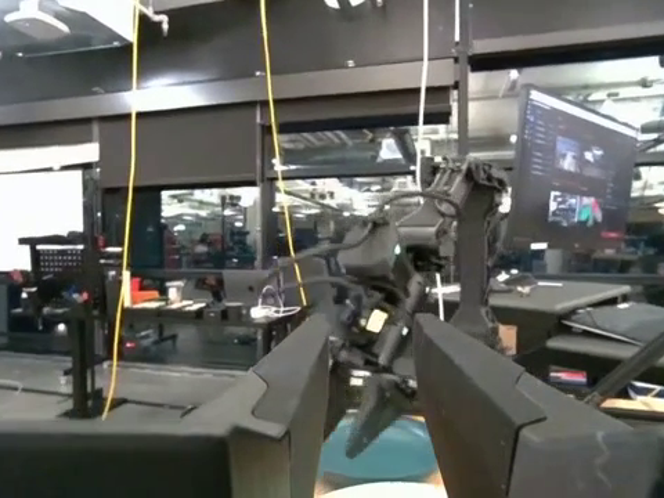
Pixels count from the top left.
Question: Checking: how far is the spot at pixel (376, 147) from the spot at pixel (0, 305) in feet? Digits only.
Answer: 10.9

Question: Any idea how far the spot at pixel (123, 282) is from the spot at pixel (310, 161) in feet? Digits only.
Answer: 5.6

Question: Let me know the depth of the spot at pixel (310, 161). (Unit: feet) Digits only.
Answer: 11.0

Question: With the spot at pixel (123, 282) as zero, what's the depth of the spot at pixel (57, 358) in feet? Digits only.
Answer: 5.2

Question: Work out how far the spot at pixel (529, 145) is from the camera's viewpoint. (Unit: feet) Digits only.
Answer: 3.2

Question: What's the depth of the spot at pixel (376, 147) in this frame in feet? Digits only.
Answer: 10.7

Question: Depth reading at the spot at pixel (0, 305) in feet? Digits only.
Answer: 12.0

